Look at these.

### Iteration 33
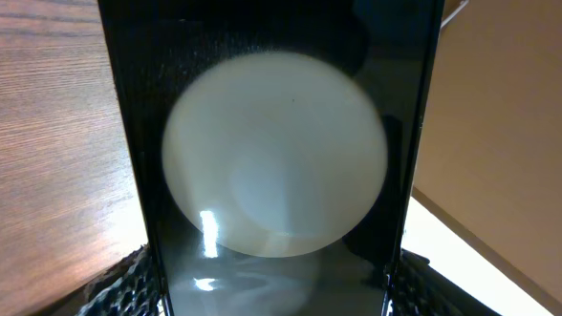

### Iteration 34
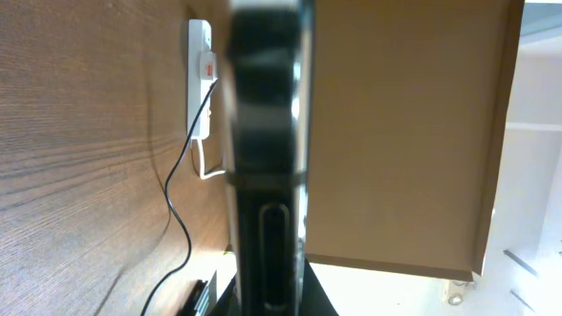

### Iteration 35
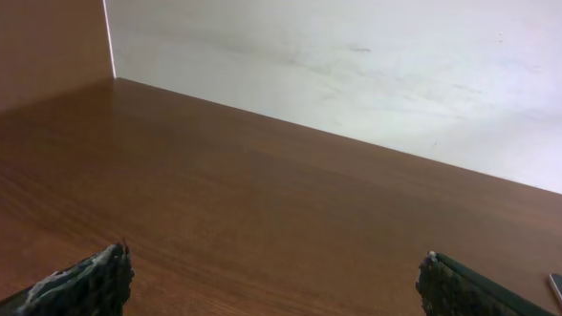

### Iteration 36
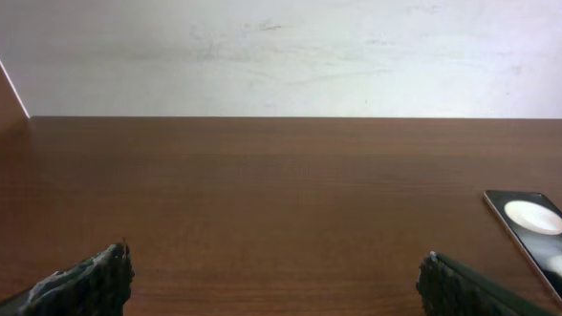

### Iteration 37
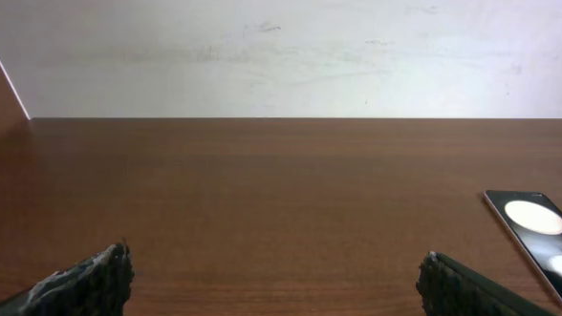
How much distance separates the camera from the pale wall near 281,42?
The range from the camera to the pale wall near 281,42 is 55.2 centimeters.
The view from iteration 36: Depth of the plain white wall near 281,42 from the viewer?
The depth of the plain white wall near 281,42 is 55.2 centimeters.
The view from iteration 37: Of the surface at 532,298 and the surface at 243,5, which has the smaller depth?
Comparing how far the surface at 532,298 and the surface at 243,5 are from the camera, the nearer is the surface at 532,298.
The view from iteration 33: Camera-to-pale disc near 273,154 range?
The scene depth at the pale disc near 273,154 is 7.8 centimeters.
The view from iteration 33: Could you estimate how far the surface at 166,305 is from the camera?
Judging by eye, the surface at 166,305 is 9.6 centimeters from the camera.
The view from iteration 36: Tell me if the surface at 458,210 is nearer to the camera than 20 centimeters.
no
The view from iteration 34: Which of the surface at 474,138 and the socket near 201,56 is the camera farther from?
Comparing the socket near 201,56 and the surface at 474,138, the more distant object is the surface at 474,138.
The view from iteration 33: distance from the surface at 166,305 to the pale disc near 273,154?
As the crow flies, the surface at 166,305 to the pale disc near 273,154 is 6.0 centimeters.
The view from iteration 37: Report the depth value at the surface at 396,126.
From the lens, the surface at 396,126 is about 57.8 centimeters away.
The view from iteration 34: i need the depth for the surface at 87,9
The surface at 87,9 appears at a camera distance of 27.6 centimeters.
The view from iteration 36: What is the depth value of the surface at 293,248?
The surface at 293,248 is at a depth of 32.7 centimeters.
